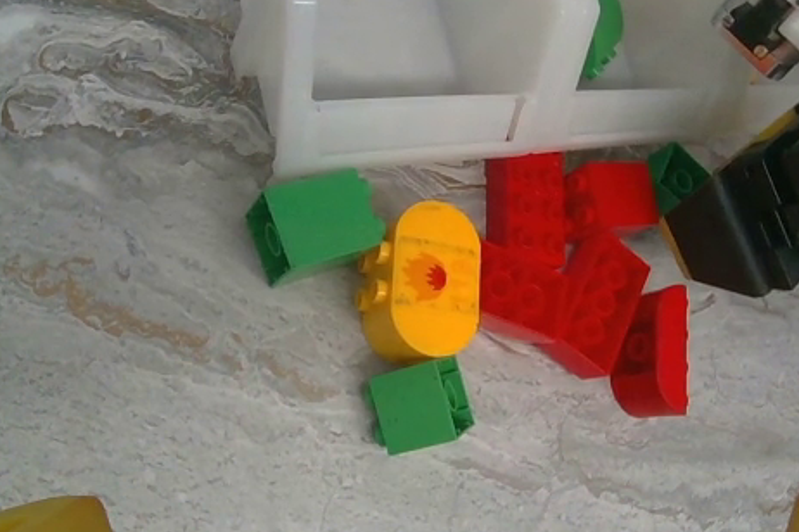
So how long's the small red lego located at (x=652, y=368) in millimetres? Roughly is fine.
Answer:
around 58 millimetres
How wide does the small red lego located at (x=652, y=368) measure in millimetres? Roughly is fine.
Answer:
around 31 millimetres
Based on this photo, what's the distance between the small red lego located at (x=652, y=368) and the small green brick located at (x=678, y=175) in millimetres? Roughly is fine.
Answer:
around 104 millimetres
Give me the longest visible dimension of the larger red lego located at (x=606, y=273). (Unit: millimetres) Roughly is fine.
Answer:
around 67 millimetres
